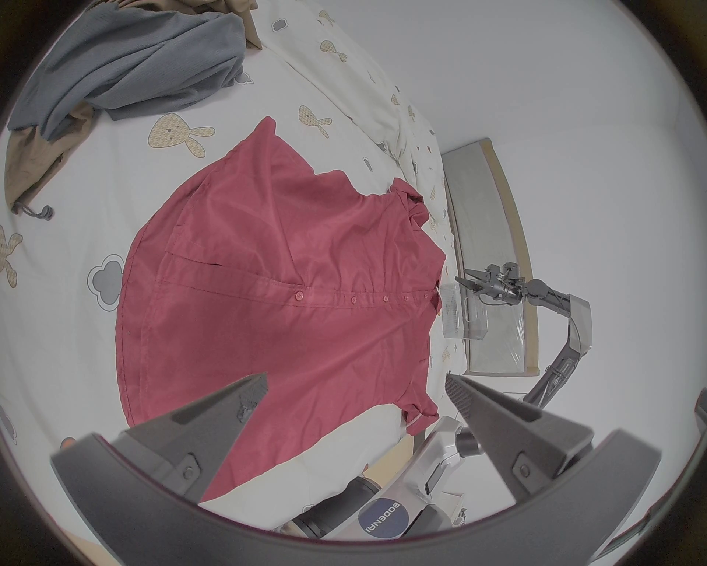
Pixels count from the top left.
- For the surface at (383, 156) and the surface at (501, 137), whose distance to the camera is larger?
= surface at (501, 137)
- How much distance separates the camera from the surface at (402, 282) (meters)? Just the number.
= 0.456
- Tell me: the surface at (379, 111) or the surface at (239, 227), which is nearer the camera?
= surface at (239, 227)
